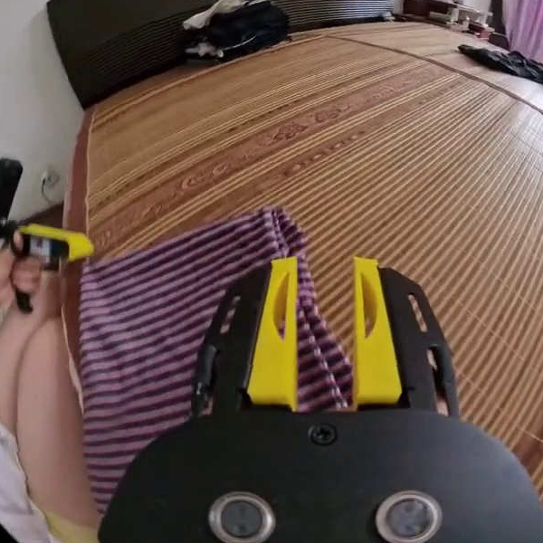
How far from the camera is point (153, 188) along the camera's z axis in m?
0.59

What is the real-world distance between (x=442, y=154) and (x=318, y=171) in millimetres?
304

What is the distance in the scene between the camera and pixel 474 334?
0.28 meters

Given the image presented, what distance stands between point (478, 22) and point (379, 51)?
3.04 meters

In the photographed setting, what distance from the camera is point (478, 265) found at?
326mm

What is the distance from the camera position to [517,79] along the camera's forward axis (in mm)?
636

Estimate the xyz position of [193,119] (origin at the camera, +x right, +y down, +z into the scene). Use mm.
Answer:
(-286, -490, 756)

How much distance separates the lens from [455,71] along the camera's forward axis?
0.70 meters

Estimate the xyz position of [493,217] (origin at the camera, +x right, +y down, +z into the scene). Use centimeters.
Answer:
(41.5, -8.9, 35.6)

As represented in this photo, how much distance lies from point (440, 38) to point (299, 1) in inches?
47.84

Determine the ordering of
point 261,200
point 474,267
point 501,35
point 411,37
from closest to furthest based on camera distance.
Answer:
point 474,267 → point 261,200 → point 411,37 → point 501,35

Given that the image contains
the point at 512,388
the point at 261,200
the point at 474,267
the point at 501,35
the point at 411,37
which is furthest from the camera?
the point at 501,35

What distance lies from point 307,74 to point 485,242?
0.90 meters

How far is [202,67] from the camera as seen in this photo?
1130 millimetres

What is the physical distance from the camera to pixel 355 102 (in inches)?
24.89

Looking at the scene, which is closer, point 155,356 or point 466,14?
point 155,356

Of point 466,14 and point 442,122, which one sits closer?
point 442,122

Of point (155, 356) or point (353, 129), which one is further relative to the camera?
point (353, 129)

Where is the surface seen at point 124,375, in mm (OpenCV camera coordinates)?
(-219, 154, 341)

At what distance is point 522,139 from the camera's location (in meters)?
0.43

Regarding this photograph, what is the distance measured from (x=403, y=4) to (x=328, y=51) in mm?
2432

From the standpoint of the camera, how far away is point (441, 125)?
0.51m

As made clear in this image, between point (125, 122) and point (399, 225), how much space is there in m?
1.12
